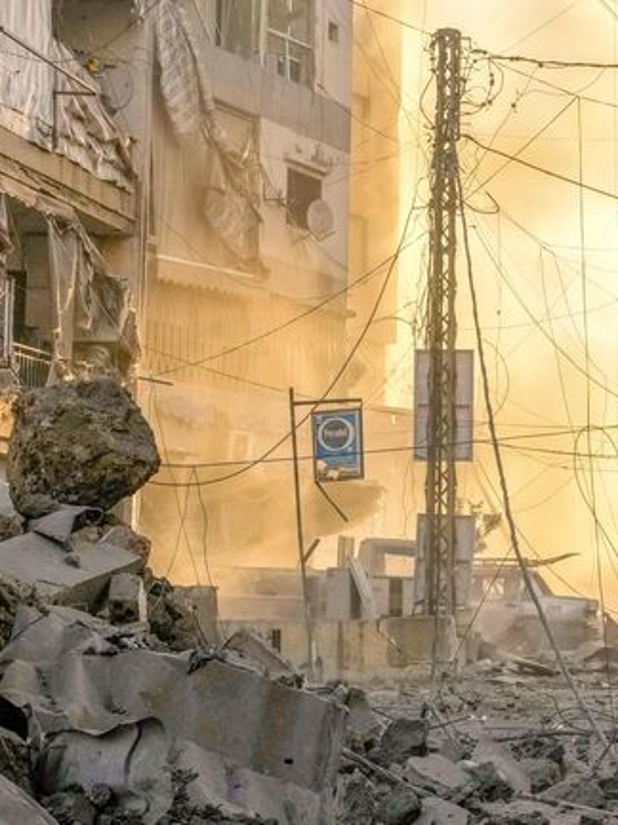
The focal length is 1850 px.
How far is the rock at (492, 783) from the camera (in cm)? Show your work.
Opposite edges: (466, 764), (512, 795)
True size ≈ 32.2 cm
Apparent size = √((512 − 466)² + (795 − 764)²) = 55 px
Depth = focal length × true size ÷ apparent size = 1850 × 32.2 ÷ 55 = 1083.1 cm
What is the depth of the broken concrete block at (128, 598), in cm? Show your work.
Opposite edges: (124, 572), (124, 624)
True size ≈ 32.3 cm
Apparent size = 624 − 572 = 52 px
Depth = focal length × true size ÷ apparent size = 1850 × 32.3 ÷ 52 = 1149.1 cm
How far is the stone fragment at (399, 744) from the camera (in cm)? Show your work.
Opposite edges: (371, 753), (428, 728)
True size ≈ 38.3 cm
Apparent size = √((428 − 371)² + (753 − 728)²) = 62 px
Depth = focal length × true size ÷ apparent size = 1850 × 38.3 ÷ 62 = 1142.8 cm
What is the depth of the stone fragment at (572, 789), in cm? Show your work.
Opposite edges: (540, 794), (604, 797)
True size ≈ 38.7 cm
Apparent size = √((604 − 540)² + (797 − 794)²) = 64 px
Depth = focal length × true size ÷ apparent size = 1850 × 38.7 ÷ 64 = 1118.7 cm
